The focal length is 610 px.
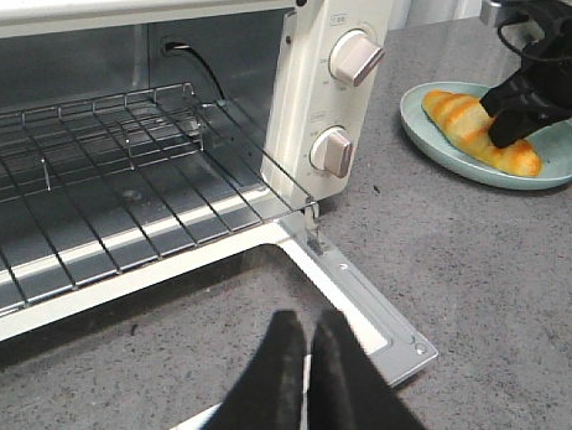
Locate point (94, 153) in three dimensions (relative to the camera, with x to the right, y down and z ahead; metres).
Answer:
(-0.146, -0.048, 0.472)

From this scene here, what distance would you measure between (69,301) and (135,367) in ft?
0.179

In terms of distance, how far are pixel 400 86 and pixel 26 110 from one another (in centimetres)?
40.1

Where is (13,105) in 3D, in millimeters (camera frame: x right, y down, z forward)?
(-203, -82, 464)

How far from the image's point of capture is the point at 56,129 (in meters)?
0.479

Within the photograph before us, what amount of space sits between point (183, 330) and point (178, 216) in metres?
0.075

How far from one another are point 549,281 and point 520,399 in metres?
0.119

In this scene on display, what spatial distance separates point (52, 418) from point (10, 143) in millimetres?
217

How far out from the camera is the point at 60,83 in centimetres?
47.3

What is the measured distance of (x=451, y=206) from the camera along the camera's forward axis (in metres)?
0.522

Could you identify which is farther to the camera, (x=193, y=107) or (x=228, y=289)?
(x=193, y=107)

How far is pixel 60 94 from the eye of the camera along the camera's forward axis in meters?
0.478

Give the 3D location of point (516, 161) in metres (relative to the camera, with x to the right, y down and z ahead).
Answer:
(0.217, -0.050, 0.566)

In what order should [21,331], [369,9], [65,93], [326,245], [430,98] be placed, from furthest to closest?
1. [430,98]
2. [65,93]
3. [326,245]
4. [369,9]
5. [21,331]

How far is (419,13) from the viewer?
2.851 feet

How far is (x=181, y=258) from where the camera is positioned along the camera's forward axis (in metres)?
0.386

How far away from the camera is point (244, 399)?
82mm

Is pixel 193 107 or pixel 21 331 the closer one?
pixel 21 331

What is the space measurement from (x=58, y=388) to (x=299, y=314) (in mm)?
148

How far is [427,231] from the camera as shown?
492mm

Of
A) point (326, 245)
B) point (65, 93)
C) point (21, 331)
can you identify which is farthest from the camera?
point (65, 93)

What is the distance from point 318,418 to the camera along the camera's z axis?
90 millimetres
